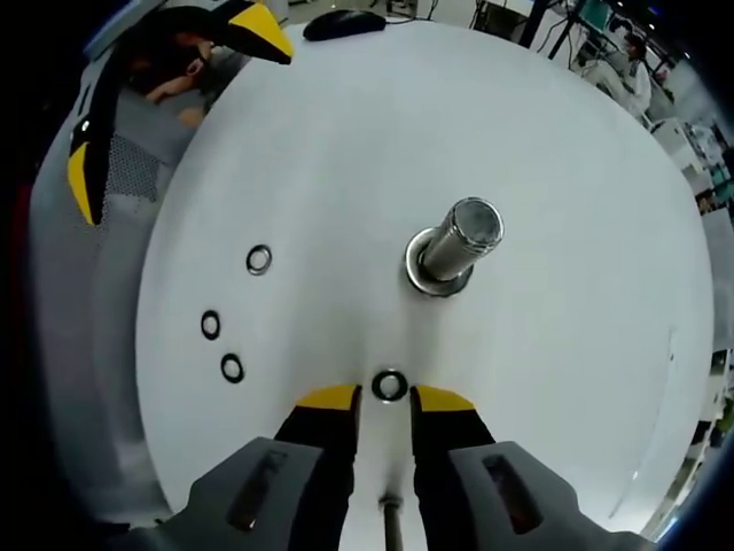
Question: From where this photo was taken, how far away is the washer at pixel column 391, row 385? Report lengths in centimetres.
Answer: approximately 12.4 cm

Question: Work out how far point column 219, row 164 is from the camera's viewpoint. Report lengths in centimetres.
Answer: approximately 15.4 cm

Question: Depth of point column 293, row 288 from the viewer? Report lengths in centimetres.
Answer: approximately 13.4 cm

Question: Measured from the camera, is point column 306, row 78 farther than point column 524, row 307?
Answer: yes

Question: what is distance of point column 504, row 299 to the camera
Report lengths in centimetres.
Answer: approximately 13.1 cm

Question: Determine whether point column 368, row 242 is located at a distance greater than 20 cm from the camera.
Answer: no

Question: How far does point column 369, row 238 lie from the point of view of this shot? Report lengths in centimetres.
Answer: approximately 13.9 cm

